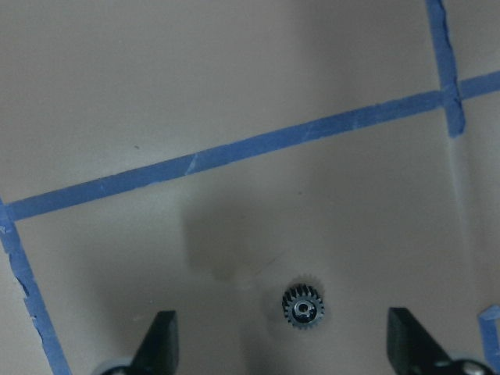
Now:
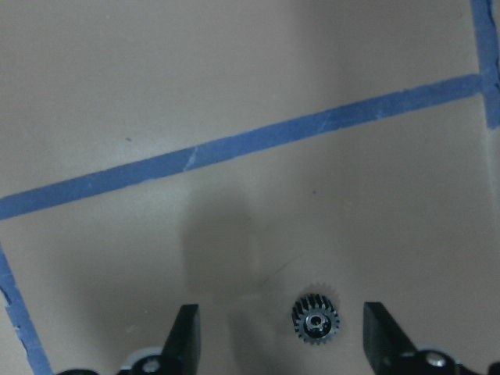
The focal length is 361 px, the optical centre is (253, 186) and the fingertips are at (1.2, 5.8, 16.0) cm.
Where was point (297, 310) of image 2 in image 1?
[286, 298]
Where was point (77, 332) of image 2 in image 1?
[88, 321]
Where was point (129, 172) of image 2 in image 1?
[137, 176]
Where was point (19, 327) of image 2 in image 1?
[35, 317]
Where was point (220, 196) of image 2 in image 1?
[217, 197]
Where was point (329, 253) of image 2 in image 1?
[314, 247]
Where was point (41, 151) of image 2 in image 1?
[59, 157]
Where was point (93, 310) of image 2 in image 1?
[103, 301]
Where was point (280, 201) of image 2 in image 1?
[270, 201]
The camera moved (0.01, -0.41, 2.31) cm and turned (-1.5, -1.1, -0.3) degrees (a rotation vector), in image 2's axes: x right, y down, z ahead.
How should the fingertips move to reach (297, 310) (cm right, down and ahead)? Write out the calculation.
In image 1: (286, 298)
Lens distortion: small
With the camera's turn undone = (286, 298) rotated by (1.5, 1.1, 0.3) degrees = (292, 288)
Parallax in y = 288 - 310 = -22 px
Pixels from centre = 288 - 186 = 102 px
Depth = (focal length * move down - pixels from centre * move ahead) / parallax = (361 * (-0.41) - 102 * 2.31) / (-22) = (-148.01 - 235.62) / (-22) = -383.63 / (-22) = 17.4 cm
Right of the camera = (x - centre x) * depth / focal length = (297 - 253) * 17.4 / 361 = 2.1 cm
Down from the camera = (y - centre y) * depth / focal length = (310 - 186) * 17.4 / 361 = 6.0 cm
Offset = (right, down, depth) - fingertips = (2.1, 6.0, 17.4) - (1.2, 5.8, 16.0) = (0.9, 0.2, 1.4) cm
Would closing now pinch that exact spot? maybe
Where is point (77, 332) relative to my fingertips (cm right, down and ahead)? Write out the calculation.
In image 1: (88, 321)
Lens distortion: small
With the camera's turn undone = (88, 321) rotated by (1.5, 1.1, 0.3) degrees = (97, 308)
Parallax in y = 308 - 332 = -24 px
Pixels from centre = 308 - 186 = 122 px
Depth = (focal length * move down - pixels from centre * move ahead) / parallax = (361 * (-0.41) - 122 * 2.31) / (-24) = (-148.01 - 281.82) / (-24) = -429.83 / (-24) = 17.9 cm
Right of the camera = (x - centre x) * depth / focal length = (77 - 253) * 17.9 / 361 = -8.7 cm
Down from the camera = (y - centre y) * depth / focal length = (332 - 186) * 17.9 / 361 = 7.2 cm
Offset = (right, down, depth) - fingertips = (-8.7, 7.2, 17.9) - (1.2, 5.8, 16.0) = (-9.9, 1.4, 1.9) cm
Would closing now pinch that exact spot? no
